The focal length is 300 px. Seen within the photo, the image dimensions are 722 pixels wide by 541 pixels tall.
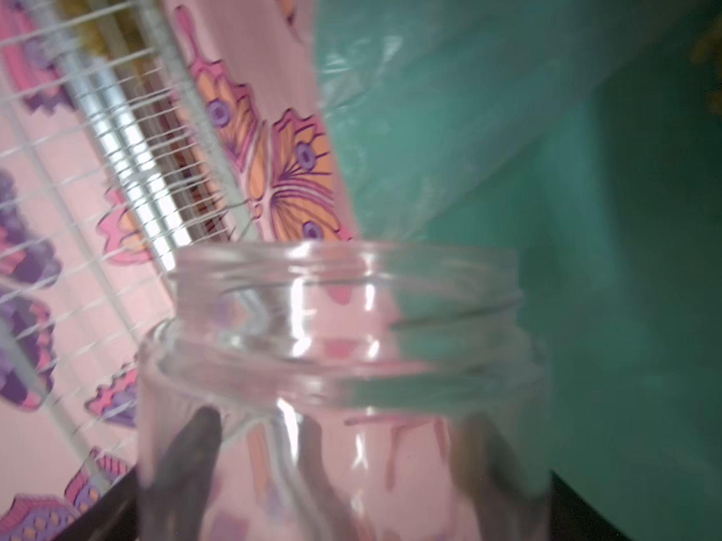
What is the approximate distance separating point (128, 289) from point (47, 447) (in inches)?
7.29

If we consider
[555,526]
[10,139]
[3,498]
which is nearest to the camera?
[555,526]

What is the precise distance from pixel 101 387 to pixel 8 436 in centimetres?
10.3

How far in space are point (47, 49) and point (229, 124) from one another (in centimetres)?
15.6

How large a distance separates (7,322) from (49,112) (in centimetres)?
19.6

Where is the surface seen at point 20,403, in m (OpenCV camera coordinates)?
(-0.351, 0.129, 0.294)

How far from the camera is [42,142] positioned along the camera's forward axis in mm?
258

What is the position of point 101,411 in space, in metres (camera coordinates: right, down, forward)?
(-0.280, 0.143, 0.314)

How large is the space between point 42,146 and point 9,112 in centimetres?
3.3

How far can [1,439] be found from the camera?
0.296 m

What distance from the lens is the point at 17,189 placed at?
261 millimetres

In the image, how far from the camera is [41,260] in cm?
27.7

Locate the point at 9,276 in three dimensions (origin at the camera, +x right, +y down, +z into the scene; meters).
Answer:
(-0.341, 0.006, 0.273)

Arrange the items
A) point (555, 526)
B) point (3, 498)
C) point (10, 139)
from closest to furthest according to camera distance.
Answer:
1. point (555, 526)
2. point (10, 139)
3. point (3, 498)

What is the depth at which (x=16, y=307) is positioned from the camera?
279mm

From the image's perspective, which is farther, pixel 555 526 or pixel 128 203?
pixel 128 203

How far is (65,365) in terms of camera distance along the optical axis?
299 millimetres

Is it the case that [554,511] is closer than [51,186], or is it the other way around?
[554,511]

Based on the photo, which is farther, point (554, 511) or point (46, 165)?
point (46, 165)

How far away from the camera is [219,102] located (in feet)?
0.905

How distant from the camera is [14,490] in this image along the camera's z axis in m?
0.307

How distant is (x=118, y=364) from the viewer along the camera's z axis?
310mm

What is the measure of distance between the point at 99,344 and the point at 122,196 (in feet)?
0.484
